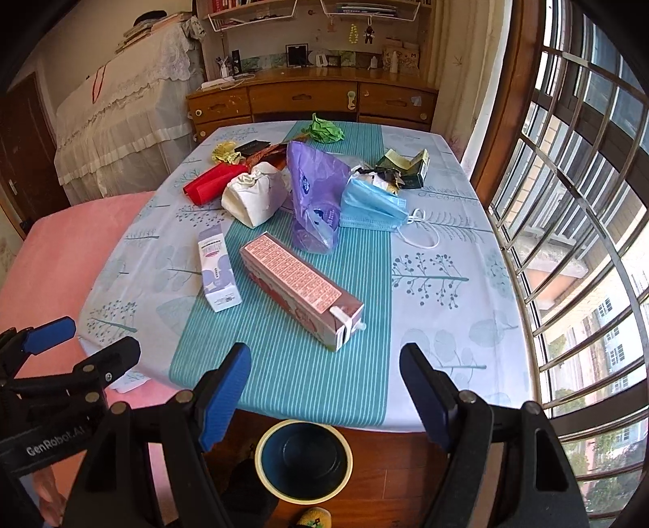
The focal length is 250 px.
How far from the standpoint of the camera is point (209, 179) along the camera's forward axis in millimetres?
348

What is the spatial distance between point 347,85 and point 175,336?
1.085m

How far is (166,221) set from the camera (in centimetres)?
36.2

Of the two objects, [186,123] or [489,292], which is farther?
[186,123]

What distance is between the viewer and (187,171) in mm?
456

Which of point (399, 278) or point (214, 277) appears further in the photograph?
point (399, 278)

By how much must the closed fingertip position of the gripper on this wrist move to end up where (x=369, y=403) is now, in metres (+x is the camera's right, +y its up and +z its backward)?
(0.040, -0.079, -0.081)

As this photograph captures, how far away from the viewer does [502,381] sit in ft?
0.684

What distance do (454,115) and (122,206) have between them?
3.976 feet

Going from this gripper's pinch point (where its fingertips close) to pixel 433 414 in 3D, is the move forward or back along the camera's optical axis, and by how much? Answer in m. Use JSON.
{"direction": "back", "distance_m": 0.056}

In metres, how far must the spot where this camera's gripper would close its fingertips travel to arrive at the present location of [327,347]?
0.115

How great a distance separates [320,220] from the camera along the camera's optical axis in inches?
10.74

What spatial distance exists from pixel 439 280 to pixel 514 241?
27.97 inches

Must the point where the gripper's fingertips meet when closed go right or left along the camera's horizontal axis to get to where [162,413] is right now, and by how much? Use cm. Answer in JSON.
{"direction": "left", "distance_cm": 5.6}

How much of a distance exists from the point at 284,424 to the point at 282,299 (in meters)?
0.473

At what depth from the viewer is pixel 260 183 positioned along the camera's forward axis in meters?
0.308

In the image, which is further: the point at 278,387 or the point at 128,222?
the point at 128,222

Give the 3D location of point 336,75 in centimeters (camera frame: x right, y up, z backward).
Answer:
(5.1, 90.5, -82.3)

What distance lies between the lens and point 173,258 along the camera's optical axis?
312 millimetres

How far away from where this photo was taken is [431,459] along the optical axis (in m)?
0.651

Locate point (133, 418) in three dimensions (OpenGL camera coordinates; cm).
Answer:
(-7.2, -5.2, -6.1)

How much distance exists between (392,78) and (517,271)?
964 mm

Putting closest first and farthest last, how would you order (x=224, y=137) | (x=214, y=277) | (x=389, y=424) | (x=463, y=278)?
1. (x=389, y=424)
2. (x=214, y=277)
3. (x=463, y=278)
4. (x=224, y=137)

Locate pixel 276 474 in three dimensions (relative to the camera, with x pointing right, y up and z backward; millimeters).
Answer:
(-141, -560, -542)

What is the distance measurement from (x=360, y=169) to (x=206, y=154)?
1.326 ft

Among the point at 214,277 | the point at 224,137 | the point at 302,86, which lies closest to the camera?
the point at 214,277

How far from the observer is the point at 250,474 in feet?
1.796
